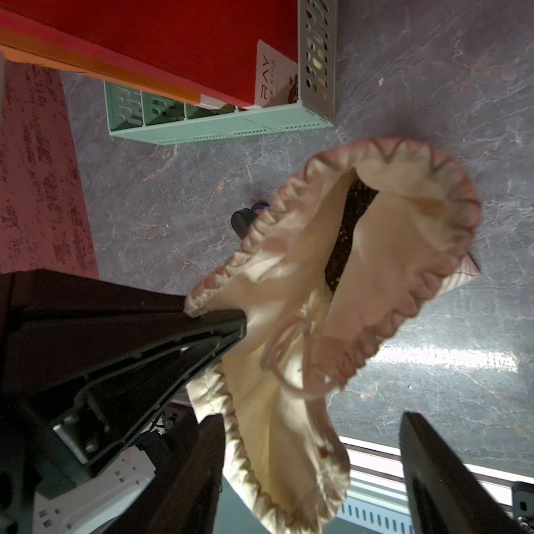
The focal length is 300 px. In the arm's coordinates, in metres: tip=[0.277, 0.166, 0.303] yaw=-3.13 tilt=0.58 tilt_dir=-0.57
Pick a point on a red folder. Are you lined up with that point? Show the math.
Red folder: pixel (164, 42)
Spot straight below the gripper: (430, 271)
Offset right in the picture ≈ -0.176 m
Offset up in the picture ≈ 0.182 m
Picture right, in the arm's axes = (cos(yaw), sin(yaw)) = (cos(-3.13), sin(-3.13)) = (-1.000, -0.012)
Picture up, in the arm's axes = (-sin(yaw), cos(yaw)) = (0.012, -1.000)
Move = offset right × picture right + offset up × picture up = -0.176 × (-1.000, -0.012) + 0.182 × (0.012, -1.000) = (0.178, -0.180) m
Goal = tip + move = (0.277, 0.166) + (0.178, -0.180) = (0.455, -0.014) m
Length of the move = √(0.178² + (-0.180)²) = 0.253 m
Lined up (within 0.02 m)? 0.253 ≥ 0.02, so no
